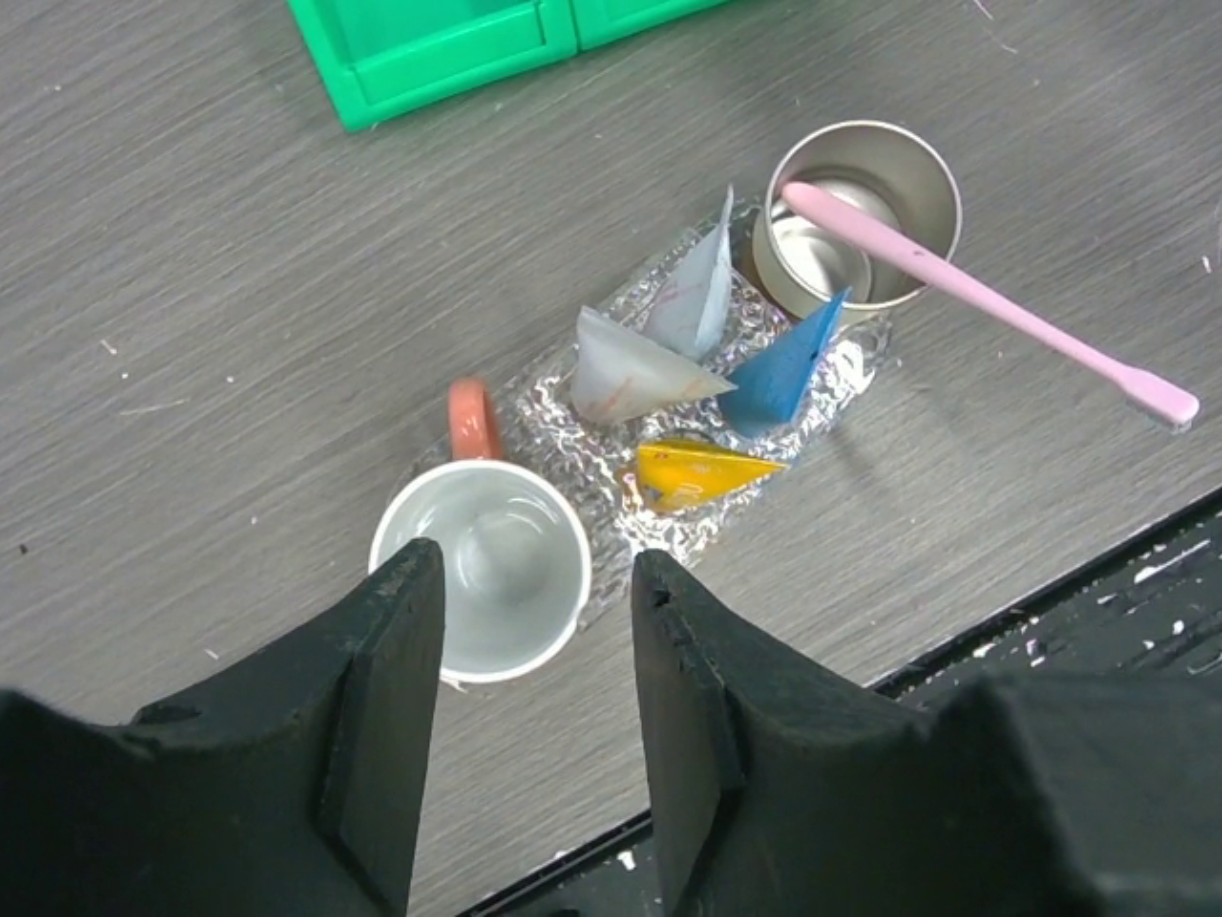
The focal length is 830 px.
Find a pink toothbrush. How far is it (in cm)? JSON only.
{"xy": [980, 293], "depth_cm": 30.2}
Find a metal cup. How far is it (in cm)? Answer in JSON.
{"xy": [932, 182], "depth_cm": 33.5}
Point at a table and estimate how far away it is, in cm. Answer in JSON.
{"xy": [27, 285], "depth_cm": 42.7}
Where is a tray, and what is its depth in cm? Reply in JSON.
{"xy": [862, 360], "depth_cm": 40.1}
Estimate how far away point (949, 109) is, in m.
0.414
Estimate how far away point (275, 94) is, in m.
0.430
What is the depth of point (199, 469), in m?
0.417
